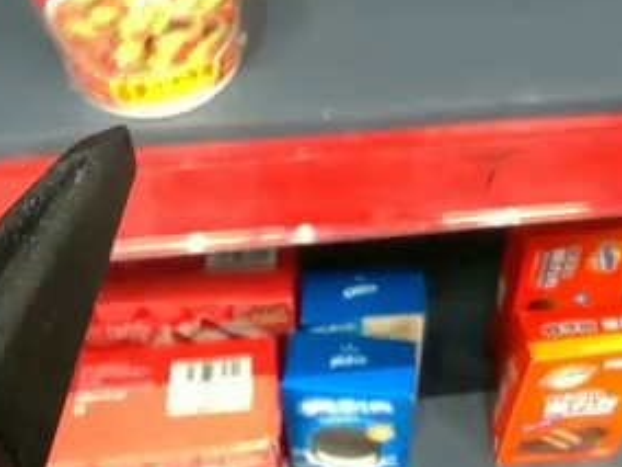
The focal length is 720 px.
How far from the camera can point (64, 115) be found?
274mm

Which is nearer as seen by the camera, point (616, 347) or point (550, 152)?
point (550, 152)

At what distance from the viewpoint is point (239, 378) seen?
1.606 feet

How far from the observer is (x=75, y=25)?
0.805ft

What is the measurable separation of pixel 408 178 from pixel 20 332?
19.7cm

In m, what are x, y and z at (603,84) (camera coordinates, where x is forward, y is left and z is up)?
(0.275, -0.117, 0.059)

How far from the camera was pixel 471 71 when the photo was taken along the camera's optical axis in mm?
283

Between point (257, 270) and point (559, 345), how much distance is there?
0.741 ft

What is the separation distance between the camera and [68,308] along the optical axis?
10.3cm

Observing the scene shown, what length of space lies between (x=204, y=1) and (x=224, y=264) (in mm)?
323

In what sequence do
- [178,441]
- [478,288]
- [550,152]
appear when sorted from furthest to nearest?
[478,288] → [178,441] → [550,152]

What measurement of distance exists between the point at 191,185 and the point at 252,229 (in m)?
0.028

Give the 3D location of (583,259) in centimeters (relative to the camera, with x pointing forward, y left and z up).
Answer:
(54.8, -21.4, -2.1)

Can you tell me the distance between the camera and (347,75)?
0.284 metres

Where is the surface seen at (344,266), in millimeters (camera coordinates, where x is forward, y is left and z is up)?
(636, -31, -29)

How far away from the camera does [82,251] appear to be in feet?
0.353

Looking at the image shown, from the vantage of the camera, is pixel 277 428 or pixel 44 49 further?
pixel 277 428

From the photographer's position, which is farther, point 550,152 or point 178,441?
point 178,441

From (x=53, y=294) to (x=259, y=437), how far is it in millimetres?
386

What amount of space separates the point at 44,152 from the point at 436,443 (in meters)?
0.439

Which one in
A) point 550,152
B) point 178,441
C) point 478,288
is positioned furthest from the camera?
point 478,288

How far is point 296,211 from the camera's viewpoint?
10.72 inches

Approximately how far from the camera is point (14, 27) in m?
0.315
